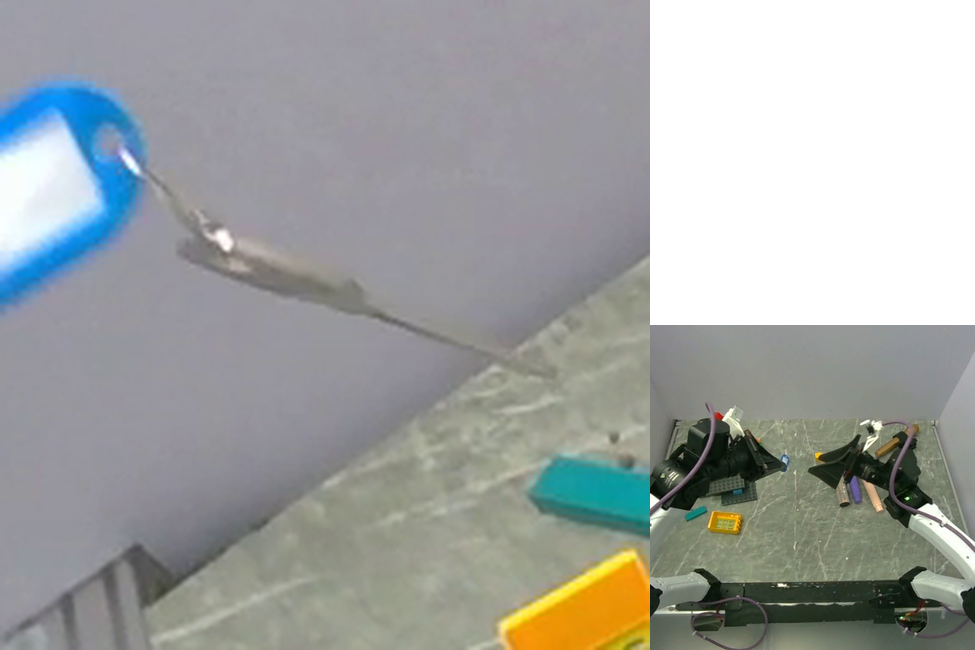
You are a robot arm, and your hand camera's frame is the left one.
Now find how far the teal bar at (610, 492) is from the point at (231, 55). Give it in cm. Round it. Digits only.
28

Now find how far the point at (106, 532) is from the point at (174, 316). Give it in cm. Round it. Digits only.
14

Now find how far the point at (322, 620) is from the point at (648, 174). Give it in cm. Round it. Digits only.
31

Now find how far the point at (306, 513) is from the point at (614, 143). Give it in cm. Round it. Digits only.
26

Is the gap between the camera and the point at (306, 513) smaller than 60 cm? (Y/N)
N

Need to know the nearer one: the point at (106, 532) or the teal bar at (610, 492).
teal bar at (610, 492)

